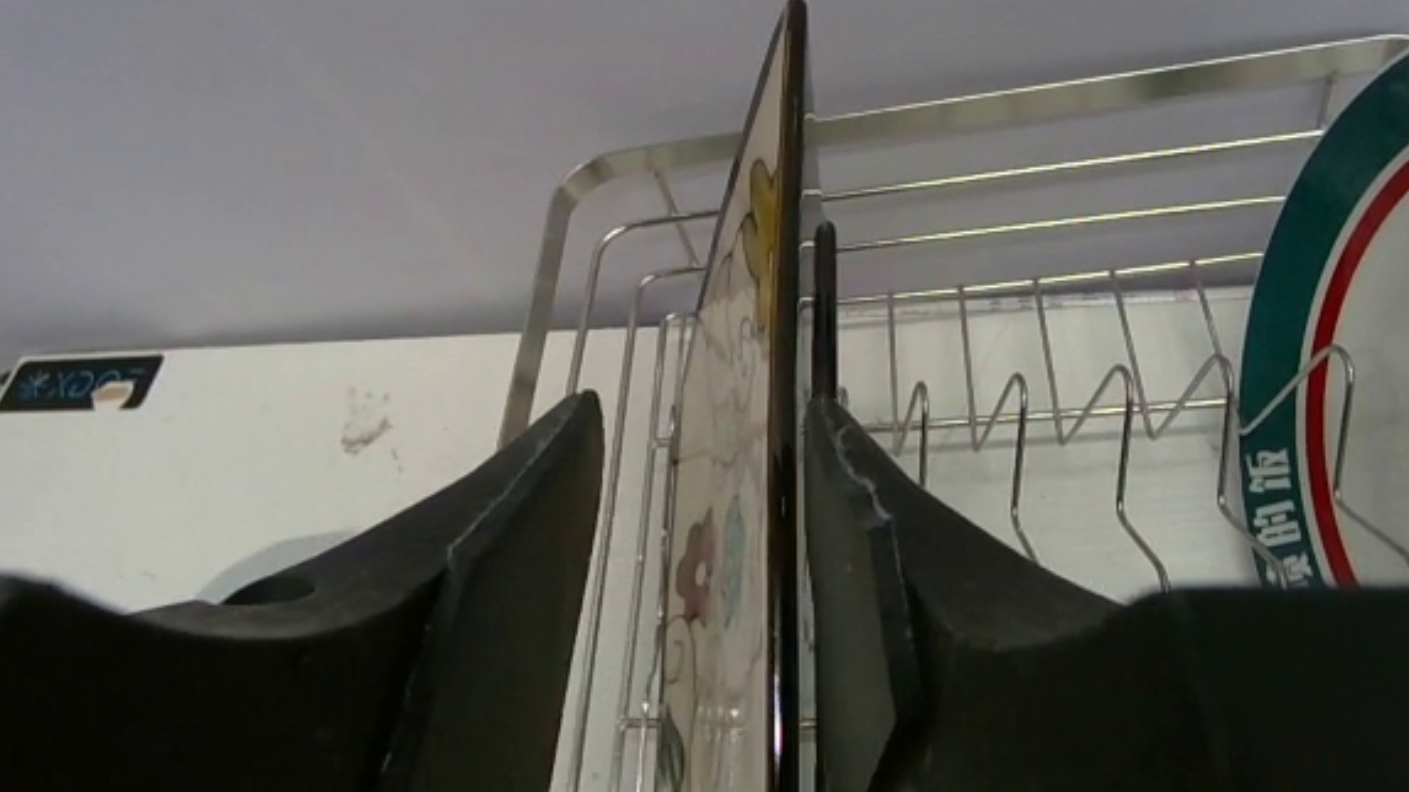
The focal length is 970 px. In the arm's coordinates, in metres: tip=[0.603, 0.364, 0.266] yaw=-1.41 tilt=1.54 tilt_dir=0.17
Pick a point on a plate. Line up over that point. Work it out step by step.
Plate: pixel (1393, 274)
Where the gripper would land: (921, 765)
Error right in the image: about 0.161 m
Error up in the image: about 0.100 m
Image right, in the arm's axes = (cos(yaw), sin(yaw)) = (cos(-1.41), sin(-1.41)) = (0.160, -0.987)
Image up, in the arm's axes = (-sin(yaw), cos(yaw)) = (0.987, 0.160)
Move = error right * image right + error up * image up = 0.161 * (0.160, -0.987) + 0.100 * (0.987, 0.160) = (0.124, -0.143) m
New position = tip + move = (0.603, 0.364) + (0.124, -0.143) = (0.727, 0.221) m
Distance to move = sqrt(0.124^2 + (-0.143)^2) = 0.189 m
Already lined up (within 0.02 m)? 0.189 >= 0.02, so no
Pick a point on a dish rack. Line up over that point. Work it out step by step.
Dish rack: pixel (1043, 306)
Where the gripper would land: (921, 765)
Error right in the image: about 0.073 m
Error up in the image: about 0.180 m
Image right, in the arm's axes = (cos(yaw), sin(yaw)) = (cos(-1.41), sin(-1.41)) = (0.160, -0.987)
Image up, in the arm's axes = (-sin(yaw), cos(yaw)) = (0.987, 0.160)
Move = error right * image right + error up * image up = 0.073 * (0.160, -0.987) + 0.180 * (0.987, 0.160) = (0.189, -0.043) m
New position = tip + move = (0.603, 0.364) + (0.189, -0.043) = (0.792, 0.321) m
Distance to move = sqrt(0.189^2 + (-0.043)^2) = 0.194 m
Already lined up (within 0.02 m)? 0.194 >= 0.02, so no
